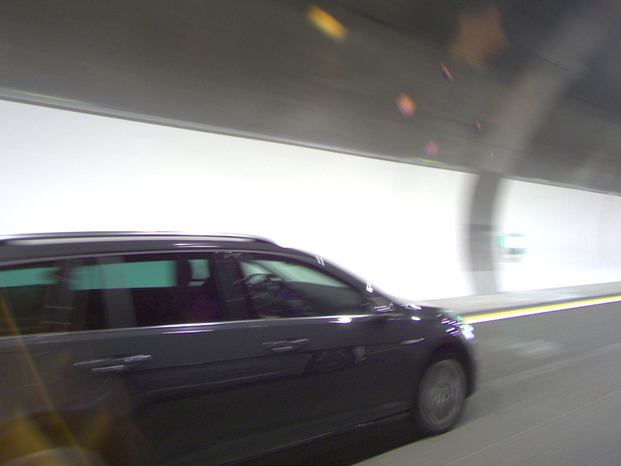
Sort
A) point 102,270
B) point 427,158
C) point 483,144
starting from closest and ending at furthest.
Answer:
point 102,270 < point 427,158 < point 483,144

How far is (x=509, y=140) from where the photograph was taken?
10141 mm

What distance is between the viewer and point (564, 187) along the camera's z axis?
1250 centimetres

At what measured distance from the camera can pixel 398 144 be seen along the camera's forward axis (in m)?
8.37

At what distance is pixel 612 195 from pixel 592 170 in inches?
97.2

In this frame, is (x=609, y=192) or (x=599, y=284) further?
(x=609, y=192)

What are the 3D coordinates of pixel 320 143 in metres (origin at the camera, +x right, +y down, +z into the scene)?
(0.18, -1.65, 7.39)

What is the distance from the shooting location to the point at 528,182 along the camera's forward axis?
37.4 feet

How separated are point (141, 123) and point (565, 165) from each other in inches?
476

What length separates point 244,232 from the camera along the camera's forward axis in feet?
22.2

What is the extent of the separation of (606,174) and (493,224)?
18.9ft

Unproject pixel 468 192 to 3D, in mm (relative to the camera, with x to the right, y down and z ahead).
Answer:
(4058, -1008, 10068)

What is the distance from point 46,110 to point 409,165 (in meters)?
6.89

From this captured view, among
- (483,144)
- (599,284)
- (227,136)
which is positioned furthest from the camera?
(599,284)

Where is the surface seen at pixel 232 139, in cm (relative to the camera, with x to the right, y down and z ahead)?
(-132, -152, 639)

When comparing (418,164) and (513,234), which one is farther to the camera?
(513,234)

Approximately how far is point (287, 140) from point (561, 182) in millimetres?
9764

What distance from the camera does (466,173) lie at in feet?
32.1

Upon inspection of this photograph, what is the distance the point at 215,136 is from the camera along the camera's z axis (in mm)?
6226

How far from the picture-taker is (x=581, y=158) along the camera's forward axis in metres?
12.2

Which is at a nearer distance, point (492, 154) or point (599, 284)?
point (492, 154)

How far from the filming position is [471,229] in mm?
10341

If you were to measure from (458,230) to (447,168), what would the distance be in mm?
1635
